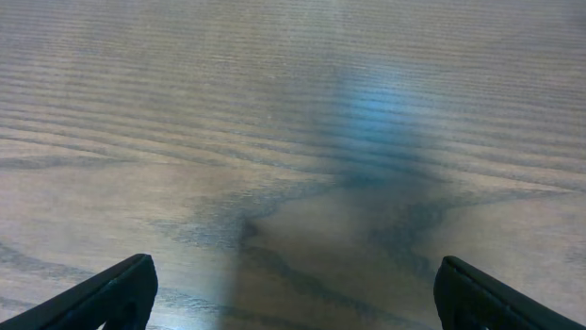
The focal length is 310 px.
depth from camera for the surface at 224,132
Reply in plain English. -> The camera depth at the surface at 224,132 is 19.1 centimeters.
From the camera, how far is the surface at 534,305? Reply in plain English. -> In camera coordinates, the surface at 534,305 has a depth of 6.4 centimeters.
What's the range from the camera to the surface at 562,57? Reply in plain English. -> From the viewpoint of this photo, the surface at 562,57 is 20.4 centimeters away.
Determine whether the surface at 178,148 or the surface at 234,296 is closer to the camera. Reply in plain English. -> Between the surface at 234,296 and the surface at 178,148, the nearer to the camera turns out to be the surface at 234,296.
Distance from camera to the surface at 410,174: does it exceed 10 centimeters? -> Yes
